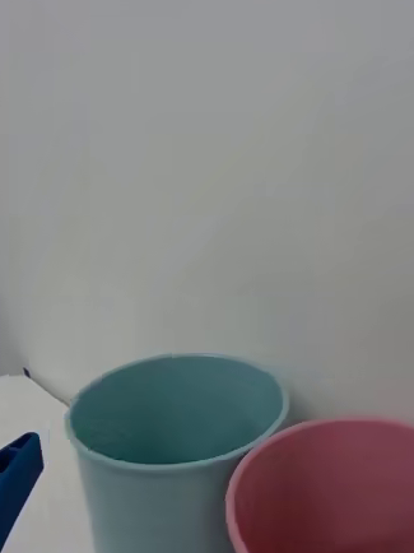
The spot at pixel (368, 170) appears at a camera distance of 0.326 m.
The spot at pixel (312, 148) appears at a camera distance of 0.354 m.
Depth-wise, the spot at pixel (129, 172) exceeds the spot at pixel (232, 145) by 0.120 m.
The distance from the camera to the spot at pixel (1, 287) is 0.897 m.
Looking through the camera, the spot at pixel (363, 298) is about 0.349 m away.
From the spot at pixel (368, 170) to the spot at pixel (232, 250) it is 0.148 m.
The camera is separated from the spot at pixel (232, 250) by 0.439 m.
